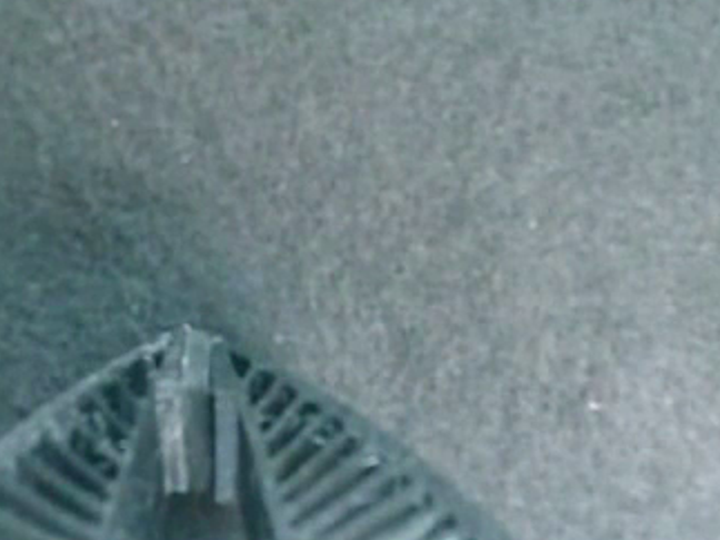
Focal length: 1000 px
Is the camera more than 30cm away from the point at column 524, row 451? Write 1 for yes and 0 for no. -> 0
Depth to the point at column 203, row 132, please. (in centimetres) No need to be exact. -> 13cm.
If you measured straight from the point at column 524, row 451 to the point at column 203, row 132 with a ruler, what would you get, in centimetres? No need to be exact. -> 6cm.
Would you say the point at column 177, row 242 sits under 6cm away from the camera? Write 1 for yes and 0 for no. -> 0
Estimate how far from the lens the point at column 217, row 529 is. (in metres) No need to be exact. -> 0.13m.
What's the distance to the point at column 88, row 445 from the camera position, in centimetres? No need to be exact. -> 11cm.
